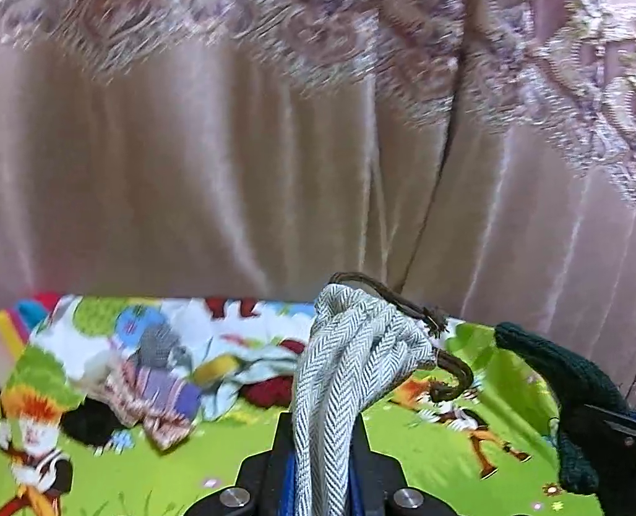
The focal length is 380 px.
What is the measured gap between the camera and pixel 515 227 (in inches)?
29.69

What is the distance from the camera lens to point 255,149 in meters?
0.581

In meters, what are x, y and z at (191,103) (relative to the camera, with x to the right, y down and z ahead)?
(-0.181, -0.233, 0.509)

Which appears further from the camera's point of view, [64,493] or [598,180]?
[598,180]

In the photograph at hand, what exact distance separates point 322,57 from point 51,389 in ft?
2.070

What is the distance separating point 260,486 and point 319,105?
1.883 feet

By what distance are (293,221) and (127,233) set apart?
0.920 ft

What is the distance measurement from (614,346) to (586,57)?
86.2cm

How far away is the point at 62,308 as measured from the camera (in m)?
0.554

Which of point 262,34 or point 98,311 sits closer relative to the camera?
point 262,34

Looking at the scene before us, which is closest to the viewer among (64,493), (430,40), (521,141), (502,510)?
(64,493)

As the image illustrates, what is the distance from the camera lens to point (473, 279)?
2.648 feet

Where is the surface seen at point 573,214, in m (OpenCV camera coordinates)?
(0.580, -0.124, 0.735)

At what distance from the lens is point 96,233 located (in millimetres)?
543

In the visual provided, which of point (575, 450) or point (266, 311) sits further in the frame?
point (266, 311)

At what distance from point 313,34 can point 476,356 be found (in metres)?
0.633

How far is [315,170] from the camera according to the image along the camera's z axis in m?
0.624

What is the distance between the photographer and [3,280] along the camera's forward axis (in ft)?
1.545

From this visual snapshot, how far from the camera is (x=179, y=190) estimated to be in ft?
1.827

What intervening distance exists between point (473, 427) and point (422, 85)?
585 millimetres

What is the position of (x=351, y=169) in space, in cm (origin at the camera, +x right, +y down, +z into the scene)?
(5.7, -15.3, 64.0)

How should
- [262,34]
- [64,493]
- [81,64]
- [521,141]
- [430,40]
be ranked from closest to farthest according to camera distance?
[64,493] → [81,64] → [262,34] → [430,40] → [521,141]

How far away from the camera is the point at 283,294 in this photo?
0.739m
